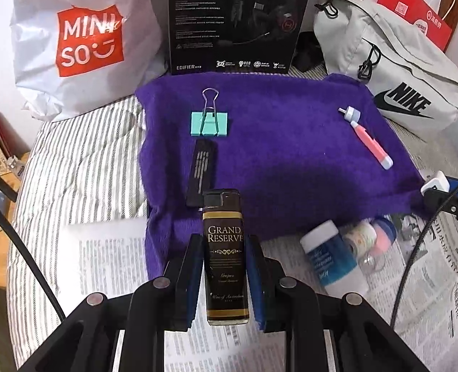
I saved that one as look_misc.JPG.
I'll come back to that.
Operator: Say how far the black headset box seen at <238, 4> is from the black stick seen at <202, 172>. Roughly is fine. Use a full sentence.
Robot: In the real scene, the black headset box seen at <238, 4> and the black stick seen at <202, 172> are separated by 25 cm, point to point.
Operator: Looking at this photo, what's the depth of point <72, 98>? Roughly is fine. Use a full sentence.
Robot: Seen from the camera, point <72, 98> lies at a depth of 23 cm.
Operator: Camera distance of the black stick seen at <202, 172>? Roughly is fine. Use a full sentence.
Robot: Looking through the camera, the black stick seen at <202, 172> is about 21 cm away.
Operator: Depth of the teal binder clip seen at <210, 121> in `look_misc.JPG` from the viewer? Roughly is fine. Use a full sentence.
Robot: The distance from the camera to the teal binder clip seen at <210, 121> in `look_misc.JPG` comes out to 25 cm.
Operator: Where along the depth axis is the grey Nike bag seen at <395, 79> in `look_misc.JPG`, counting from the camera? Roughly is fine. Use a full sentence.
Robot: From the lens, the grey Nike bag seen at <395, 79> in `look_misc.JPG` is about 26 cm away.
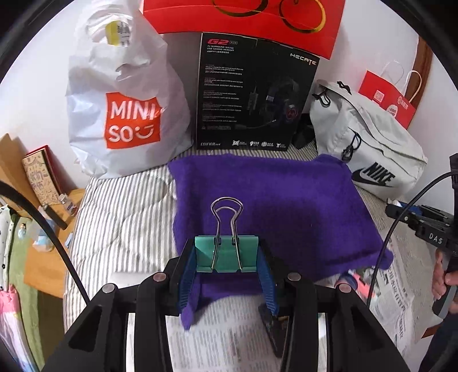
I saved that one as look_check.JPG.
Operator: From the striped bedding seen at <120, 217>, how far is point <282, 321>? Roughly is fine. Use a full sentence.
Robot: A straight line from the striped bedding seen at <120, 217> to point <282, 321> would be 28 cm long.
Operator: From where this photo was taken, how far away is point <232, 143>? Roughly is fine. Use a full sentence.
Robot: From the lens, point <232, 143> is about 35 cm away.
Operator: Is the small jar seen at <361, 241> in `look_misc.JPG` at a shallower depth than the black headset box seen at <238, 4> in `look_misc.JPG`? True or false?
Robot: True.
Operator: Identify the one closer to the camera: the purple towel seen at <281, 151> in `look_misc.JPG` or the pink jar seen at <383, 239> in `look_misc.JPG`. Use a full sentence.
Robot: Out of the purple towel seen at <281, 151> in `look_misc.JPG` and the pink jar seen at <383, 239> in `look_misc.JPG`, closest to the camera is the pink jar.
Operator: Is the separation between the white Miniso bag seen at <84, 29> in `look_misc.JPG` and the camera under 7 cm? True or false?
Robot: False.
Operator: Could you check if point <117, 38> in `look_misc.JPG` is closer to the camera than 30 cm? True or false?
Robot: True.
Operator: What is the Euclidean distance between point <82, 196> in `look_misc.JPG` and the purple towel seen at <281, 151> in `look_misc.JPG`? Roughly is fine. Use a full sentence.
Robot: Taking depth into account, point <82, 196> in `look_misc.JPG` and the purple towel seen at <281, 151> in `look_misc.JPG` are 23 cm apart.
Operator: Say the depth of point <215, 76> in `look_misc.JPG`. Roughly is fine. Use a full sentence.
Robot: As far as I can tell, point <215, 76> in `look_misc.JPG` is 27 cm from the camera.
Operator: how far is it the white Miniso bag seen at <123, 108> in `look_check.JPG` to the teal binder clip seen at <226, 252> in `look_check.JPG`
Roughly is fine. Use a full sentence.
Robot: Going straight from the white Miniso bag seen at <123, 108> in `look_check.JPG` to the teal binder clip seen at <226, 252> in `look_check.JPG` covers 22 cm.
